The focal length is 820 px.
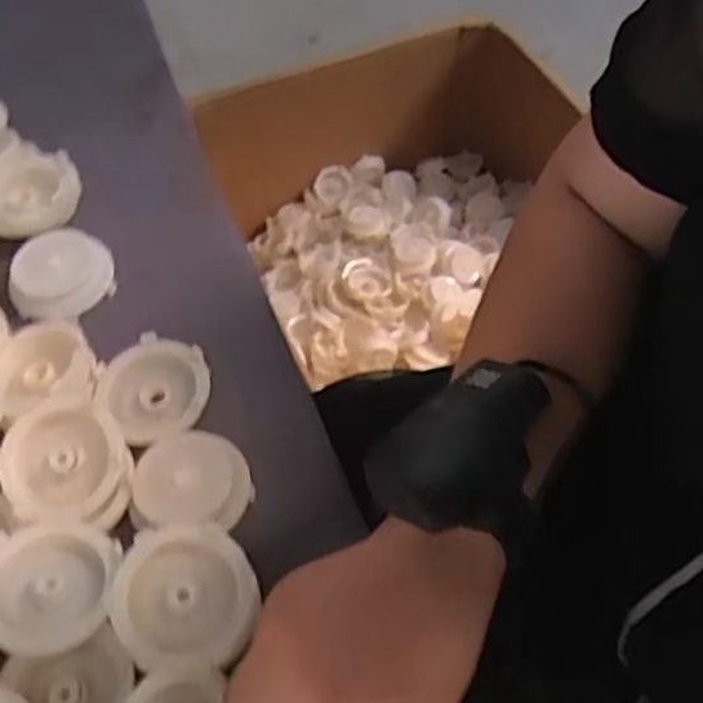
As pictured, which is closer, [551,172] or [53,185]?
[551,172]

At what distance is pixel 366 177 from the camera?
117.1 cm

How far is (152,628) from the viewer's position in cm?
32.5

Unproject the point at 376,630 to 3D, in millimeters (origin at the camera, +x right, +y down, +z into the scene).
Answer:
(9, 95, 287)

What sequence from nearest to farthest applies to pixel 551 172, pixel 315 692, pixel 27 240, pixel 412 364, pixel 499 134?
pixel 315 692 < pixel 551 172 < pixel 27 240 < pixel 412 364 < pixel 499 134

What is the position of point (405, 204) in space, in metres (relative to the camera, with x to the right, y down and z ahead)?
(0.076, -0.206, 1.137)

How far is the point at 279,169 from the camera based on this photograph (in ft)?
3.649

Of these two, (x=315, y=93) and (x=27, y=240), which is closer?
(x=27, y=240)

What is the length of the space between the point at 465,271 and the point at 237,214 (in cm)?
35.2

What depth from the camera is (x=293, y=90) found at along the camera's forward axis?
3.242 feet

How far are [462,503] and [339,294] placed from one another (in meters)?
0.695

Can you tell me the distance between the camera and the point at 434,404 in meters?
0.288

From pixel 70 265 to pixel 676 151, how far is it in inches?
11.97

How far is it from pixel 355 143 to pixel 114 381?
80.3 cm

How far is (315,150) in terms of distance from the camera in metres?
1.115

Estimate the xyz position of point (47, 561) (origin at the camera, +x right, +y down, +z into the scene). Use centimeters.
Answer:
(-12.4, 8.5, 34.5)

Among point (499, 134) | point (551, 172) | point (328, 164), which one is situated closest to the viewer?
point (551, 172)

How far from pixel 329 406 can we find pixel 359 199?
1.988 ft

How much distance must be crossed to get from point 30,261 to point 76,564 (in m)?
0.166

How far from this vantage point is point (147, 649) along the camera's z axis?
1.055 ft

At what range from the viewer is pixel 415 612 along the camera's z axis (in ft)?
0.961

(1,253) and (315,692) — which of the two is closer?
(315,692)

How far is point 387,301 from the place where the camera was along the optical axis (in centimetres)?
95.9
